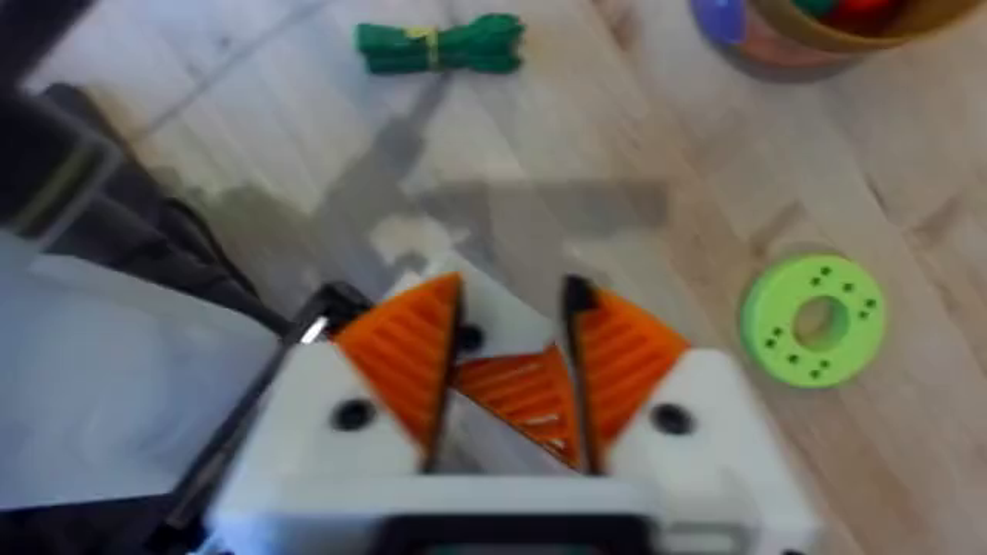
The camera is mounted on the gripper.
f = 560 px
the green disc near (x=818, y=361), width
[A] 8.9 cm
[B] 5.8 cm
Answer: [A] 8.9 cm
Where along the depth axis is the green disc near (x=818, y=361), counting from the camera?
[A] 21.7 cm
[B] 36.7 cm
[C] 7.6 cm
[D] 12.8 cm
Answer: [B] 36.7 cm
